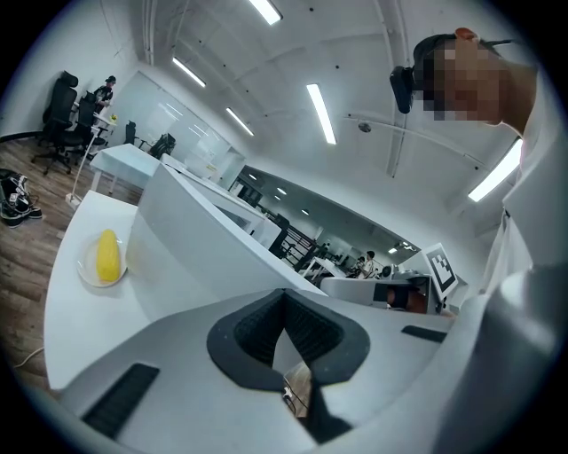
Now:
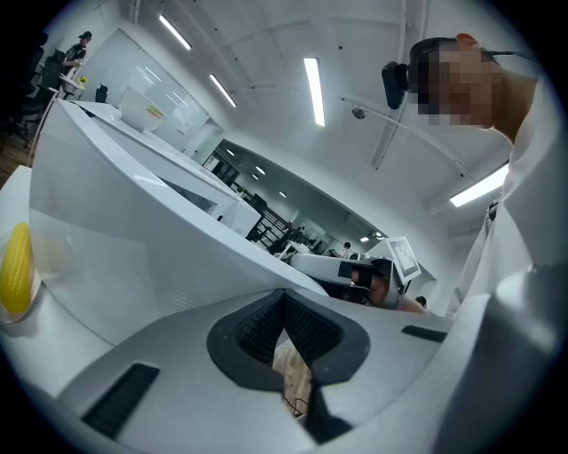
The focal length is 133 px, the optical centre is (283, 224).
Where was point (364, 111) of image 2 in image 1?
[369, 124]
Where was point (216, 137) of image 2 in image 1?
[239, 164]
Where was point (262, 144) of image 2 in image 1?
[281, 168]
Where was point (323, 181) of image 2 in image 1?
[342, 196]
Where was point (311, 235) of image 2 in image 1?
[336, 251]
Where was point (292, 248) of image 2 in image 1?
[317, 264]
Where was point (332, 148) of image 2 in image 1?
[347, 163]
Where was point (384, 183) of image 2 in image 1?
[403, 190]
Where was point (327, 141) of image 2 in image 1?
[340, 157]
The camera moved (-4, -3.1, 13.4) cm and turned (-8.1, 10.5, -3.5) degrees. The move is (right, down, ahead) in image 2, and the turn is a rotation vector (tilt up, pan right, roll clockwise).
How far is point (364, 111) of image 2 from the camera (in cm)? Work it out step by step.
In image 1: (369, 124)
Lens distortion: too large to triangulate
Estimated depth: about 134.5 cm
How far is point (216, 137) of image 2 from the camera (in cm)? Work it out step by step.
In image 1: (239, 164)
Lens distortion: too large to triangulate
Estimated depth: about 437.4 cm
